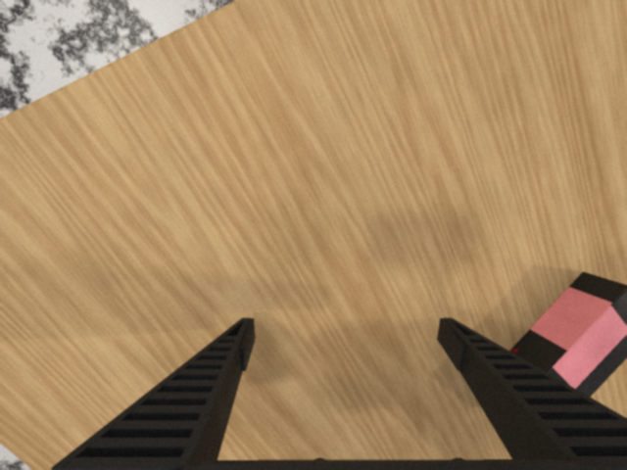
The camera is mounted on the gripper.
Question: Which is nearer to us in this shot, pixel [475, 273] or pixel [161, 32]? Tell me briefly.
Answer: Of the two, pixel [475, 273] and pixel [161, 32], the one nearest the camera is pixel [475, 273].

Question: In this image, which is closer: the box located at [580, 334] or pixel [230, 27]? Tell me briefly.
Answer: Looking at the box located at [580, 334] and pixel [230, 27], the camera sits closer to pixel [230, 27].

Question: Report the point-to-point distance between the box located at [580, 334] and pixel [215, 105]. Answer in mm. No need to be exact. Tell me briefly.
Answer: Taking depth into account, the box located at [580, 334] and pixel [215, 105] are 264 mm apart.

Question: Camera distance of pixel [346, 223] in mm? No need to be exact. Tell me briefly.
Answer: The distance between the lens and pixel [346, 223] is 170 mm.

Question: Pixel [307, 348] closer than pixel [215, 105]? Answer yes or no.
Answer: no

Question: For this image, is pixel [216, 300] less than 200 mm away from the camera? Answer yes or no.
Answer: yes

